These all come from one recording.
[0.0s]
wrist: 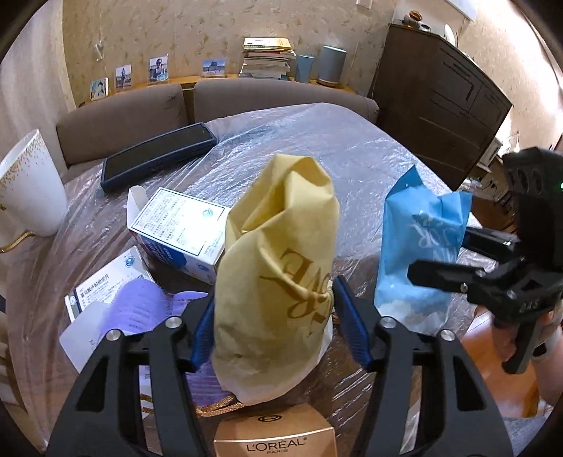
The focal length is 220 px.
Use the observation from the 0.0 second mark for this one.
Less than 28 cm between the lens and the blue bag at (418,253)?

yes

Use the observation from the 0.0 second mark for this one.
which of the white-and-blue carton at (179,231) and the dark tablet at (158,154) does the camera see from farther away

the dark tablet

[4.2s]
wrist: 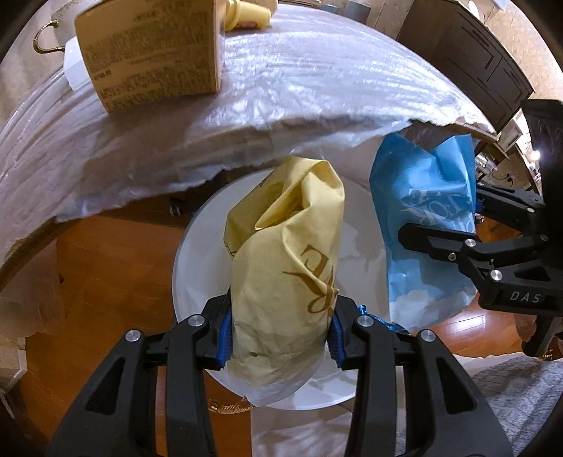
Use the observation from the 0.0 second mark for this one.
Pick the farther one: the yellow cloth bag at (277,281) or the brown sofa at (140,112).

the brown sofa

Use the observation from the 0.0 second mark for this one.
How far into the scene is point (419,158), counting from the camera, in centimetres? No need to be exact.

~94 cm

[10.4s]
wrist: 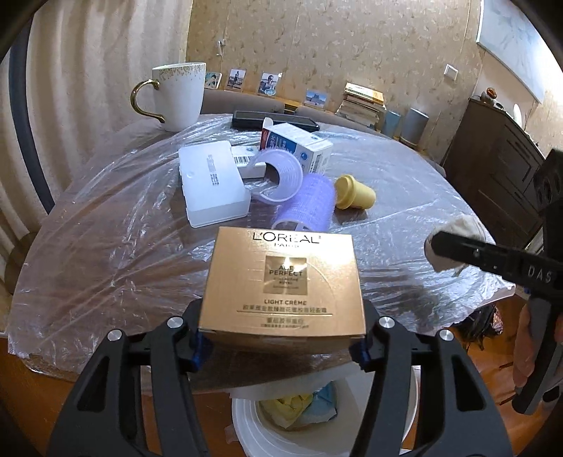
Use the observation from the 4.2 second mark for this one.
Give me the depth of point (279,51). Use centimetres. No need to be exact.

~10 cm

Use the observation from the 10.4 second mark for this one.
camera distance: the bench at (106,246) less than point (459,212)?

yes

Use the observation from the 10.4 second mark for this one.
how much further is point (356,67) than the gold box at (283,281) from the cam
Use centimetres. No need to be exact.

~88 cm

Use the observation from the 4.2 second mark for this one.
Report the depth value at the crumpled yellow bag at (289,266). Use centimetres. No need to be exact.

~7 cm

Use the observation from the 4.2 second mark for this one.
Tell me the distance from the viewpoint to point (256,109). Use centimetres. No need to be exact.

~7 cm

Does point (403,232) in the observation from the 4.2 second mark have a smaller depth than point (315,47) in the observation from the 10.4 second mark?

yes

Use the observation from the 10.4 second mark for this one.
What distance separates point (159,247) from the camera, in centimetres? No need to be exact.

~15 cm

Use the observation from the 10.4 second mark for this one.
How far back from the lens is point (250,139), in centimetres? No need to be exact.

~30 cm

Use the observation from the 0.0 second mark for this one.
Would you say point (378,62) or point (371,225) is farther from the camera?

point (378,62)

